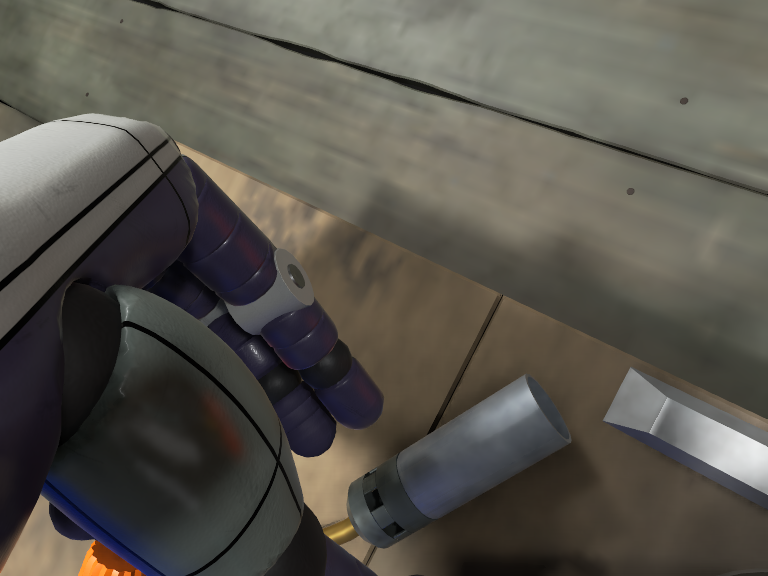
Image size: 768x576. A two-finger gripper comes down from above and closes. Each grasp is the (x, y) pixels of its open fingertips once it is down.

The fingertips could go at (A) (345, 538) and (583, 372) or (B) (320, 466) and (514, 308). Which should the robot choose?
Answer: A

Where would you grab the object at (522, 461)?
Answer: [[425, 399], [497, 537]]

